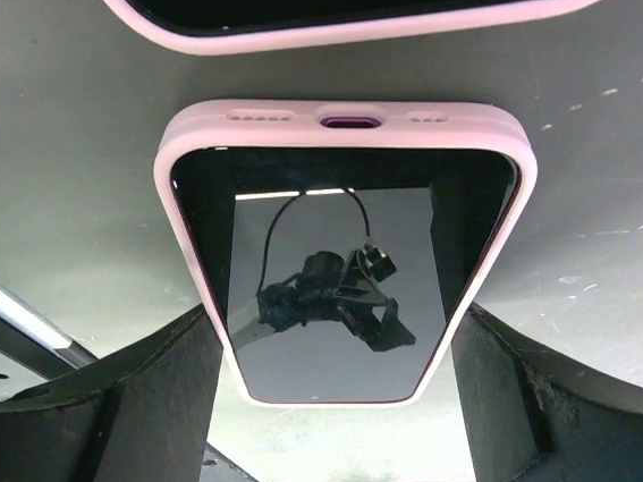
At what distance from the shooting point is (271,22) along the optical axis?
0.07 m

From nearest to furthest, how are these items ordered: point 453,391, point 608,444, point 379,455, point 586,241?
1. point 608,444
2. point 586,241
3. point 453,391
4. point 379,455

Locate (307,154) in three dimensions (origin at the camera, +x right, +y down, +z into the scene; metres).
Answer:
(-0.002, -0.016, 0.081)

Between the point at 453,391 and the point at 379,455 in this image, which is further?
the point at 379,455

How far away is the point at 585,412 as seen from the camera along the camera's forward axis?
0.207 feet

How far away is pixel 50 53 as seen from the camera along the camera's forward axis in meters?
0.08

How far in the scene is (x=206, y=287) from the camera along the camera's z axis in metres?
0.11

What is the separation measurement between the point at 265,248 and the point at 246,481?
387 mm

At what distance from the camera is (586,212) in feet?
0.37

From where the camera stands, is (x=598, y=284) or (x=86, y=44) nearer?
(x=86, y=44)

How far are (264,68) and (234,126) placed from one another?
1.2 centimetres

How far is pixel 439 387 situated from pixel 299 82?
0.581 feet

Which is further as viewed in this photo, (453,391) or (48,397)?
(453,391)

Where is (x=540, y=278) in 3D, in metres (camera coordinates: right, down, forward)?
(0.069, 0.012, 0.136)

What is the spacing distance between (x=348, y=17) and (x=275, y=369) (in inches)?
4.76

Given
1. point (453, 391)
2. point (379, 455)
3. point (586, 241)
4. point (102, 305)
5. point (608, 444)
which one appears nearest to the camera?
point (608, 444)

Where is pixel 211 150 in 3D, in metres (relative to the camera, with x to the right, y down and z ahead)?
(-0.020, -0.016, 0.081)

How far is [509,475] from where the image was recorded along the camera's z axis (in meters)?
0.09

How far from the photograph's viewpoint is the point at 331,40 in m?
0.07

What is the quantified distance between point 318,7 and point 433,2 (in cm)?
1.7

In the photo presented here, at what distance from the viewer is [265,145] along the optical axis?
0.259 feet

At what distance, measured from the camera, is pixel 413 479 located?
42.6cm

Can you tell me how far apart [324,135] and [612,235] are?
0.09m
